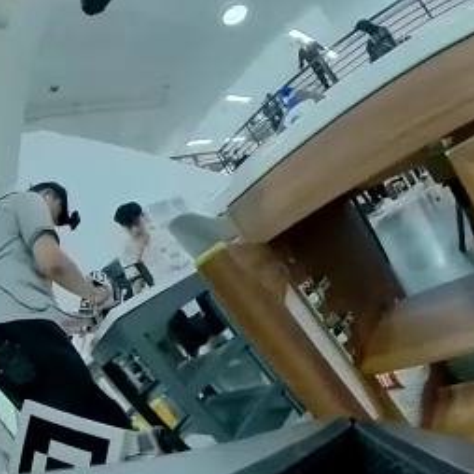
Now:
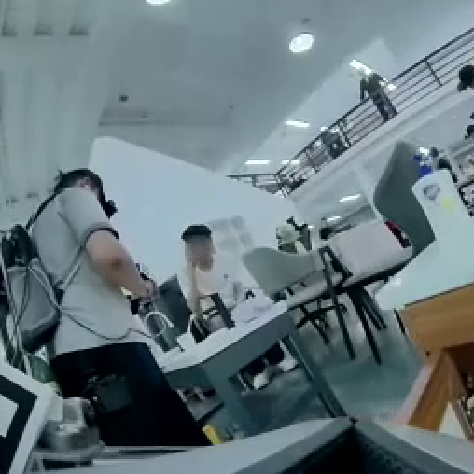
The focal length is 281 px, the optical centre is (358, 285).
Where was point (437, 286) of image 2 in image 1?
[249, 176]
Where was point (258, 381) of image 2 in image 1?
[202, 352]
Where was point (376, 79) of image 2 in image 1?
[314, 47]
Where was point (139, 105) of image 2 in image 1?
[70, 94]
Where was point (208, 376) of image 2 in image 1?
[128, 338]
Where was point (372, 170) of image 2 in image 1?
hidden
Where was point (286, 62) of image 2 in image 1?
[220, 36]
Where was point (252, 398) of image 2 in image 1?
[188, 366]
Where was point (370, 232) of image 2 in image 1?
hidden
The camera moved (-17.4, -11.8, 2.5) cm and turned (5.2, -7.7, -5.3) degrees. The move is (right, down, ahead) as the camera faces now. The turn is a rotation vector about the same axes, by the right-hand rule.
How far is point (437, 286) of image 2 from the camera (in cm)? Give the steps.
Same point in image 1: (249, 176)
Lens distortion: too large to triangulate
Depth ≈ 33.2 cm
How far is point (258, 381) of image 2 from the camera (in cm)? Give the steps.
Same point in image 1: (202, 352)
Lens distortion: too large to triangulate
Depth ≈ 171.0 cm
